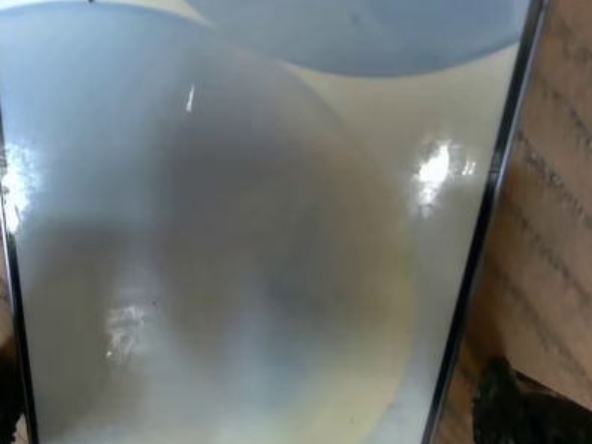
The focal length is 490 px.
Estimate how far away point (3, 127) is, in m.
0.08
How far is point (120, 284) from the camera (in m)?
0.09
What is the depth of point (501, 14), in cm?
7.2
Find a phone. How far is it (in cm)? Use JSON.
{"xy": [253, 97], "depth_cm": 7.7}
